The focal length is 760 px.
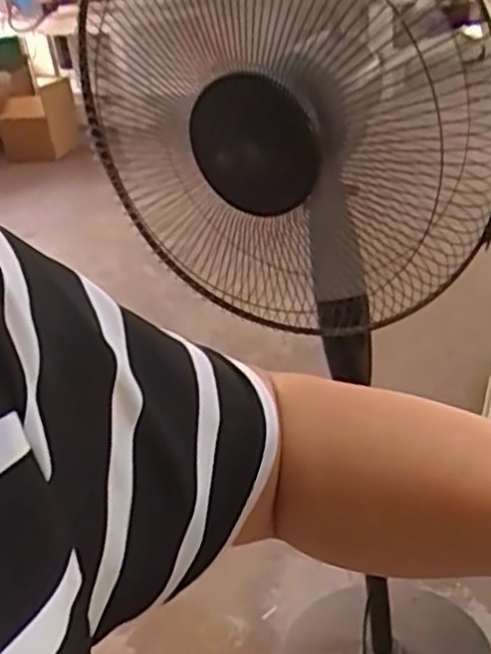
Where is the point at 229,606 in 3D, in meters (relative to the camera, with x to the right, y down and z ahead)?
(-0.031, 0.514, 1.348)

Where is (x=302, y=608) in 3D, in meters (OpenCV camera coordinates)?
(0.100, 0.503, 1.299)

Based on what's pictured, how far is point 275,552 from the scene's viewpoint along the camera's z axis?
4.788 ft

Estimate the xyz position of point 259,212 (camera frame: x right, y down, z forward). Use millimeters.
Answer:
(14, -104, 719)

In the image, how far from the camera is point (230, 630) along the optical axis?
4.218 feet

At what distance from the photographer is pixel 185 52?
28.32 inches

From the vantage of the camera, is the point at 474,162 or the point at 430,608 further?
the point at 430,608

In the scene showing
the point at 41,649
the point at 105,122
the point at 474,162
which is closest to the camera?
the point at 41,649

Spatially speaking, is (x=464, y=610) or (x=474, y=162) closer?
(x=474, y=162)

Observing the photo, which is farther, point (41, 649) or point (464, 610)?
point (464, 610)

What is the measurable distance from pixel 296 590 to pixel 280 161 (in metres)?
0.927

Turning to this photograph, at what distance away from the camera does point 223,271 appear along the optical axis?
2.546 ft

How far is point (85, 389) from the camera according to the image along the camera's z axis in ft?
0.806

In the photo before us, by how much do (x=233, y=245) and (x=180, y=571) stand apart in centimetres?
49.7

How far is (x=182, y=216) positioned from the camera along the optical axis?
78.5 cm

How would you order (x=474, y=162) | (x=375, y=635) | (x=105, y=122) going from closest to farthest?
(x=474, y=162) → (x=105, y=122) → (x=375, y=635)

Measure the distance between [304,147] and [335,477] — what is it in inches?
15.66

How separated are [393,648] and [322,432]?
3.120ft

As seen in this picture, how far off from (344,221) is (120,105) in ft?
0.865

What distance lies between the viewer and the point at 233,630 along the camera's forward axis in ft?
4.215

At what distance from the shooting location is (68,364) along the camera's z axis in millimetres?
241

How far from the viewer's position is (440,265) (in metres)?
0.679

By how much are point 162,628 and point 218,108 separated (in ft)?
3.123
